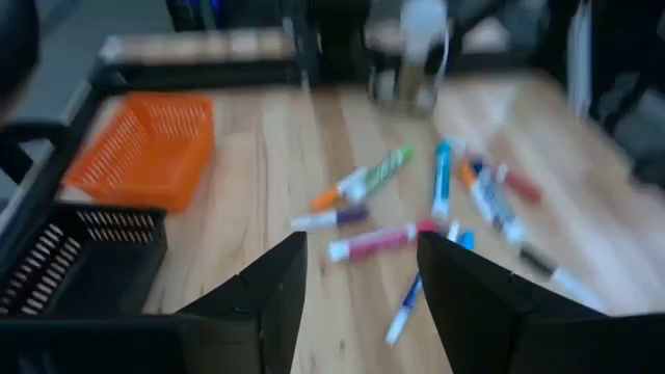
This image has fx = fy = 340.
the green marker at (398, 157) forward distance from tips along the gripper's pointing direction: 31.2 cm
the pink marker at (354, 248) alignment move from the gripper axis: right by 0.9 cm; down by 11.4 cm
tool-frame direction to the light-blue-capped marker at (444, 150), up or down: down
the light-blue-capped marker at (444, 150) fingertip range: 35.4 cm
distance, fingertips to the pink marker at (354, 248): 23.0 cm
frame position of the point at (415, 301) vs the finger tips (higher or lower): lower
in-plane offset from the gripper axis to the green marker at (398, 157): right by 6.8 cm; down by 5.0 cm
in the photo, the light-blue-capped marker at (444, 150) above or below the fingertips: above
